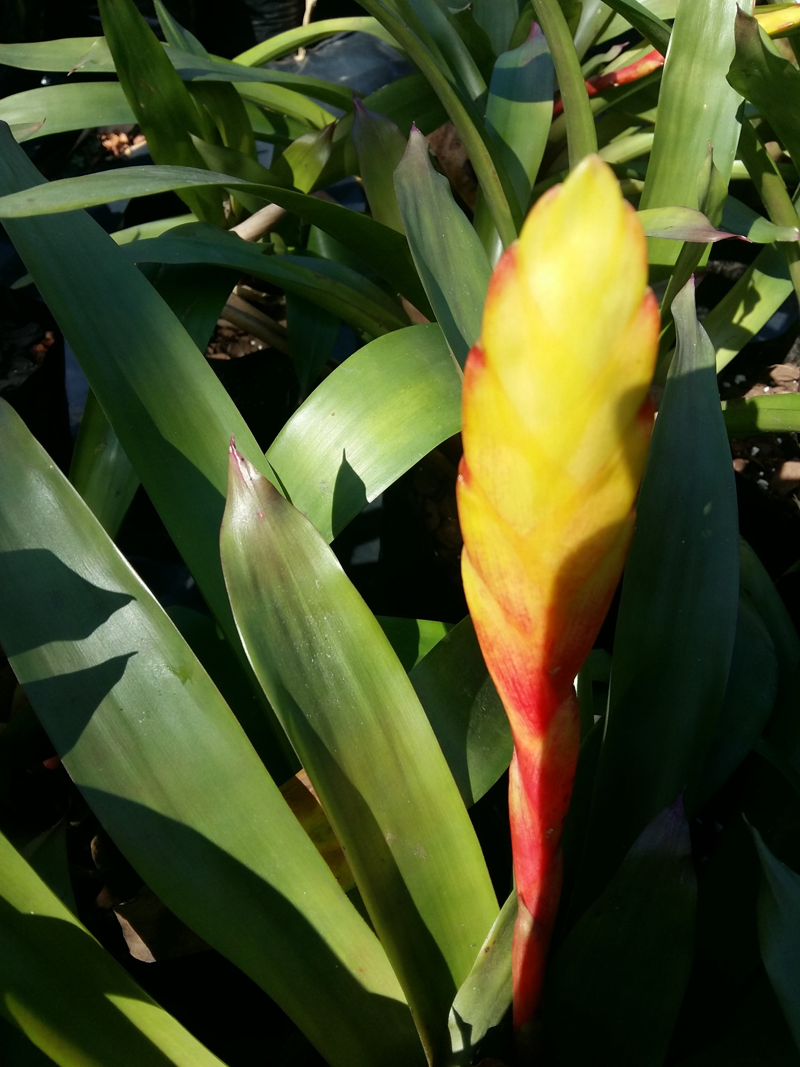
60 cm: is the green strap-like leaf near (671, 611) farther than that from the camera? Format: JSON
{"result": false}
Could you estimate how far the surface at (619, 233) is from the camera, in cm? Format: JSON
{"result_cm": 16.4}
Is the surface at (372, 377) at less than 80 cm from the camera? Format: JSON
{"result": true}
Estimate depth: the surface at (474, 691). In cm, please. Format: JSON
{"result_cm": 34.8}
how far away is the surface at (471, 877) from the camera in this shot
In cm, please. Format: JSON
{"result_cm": 31.8}
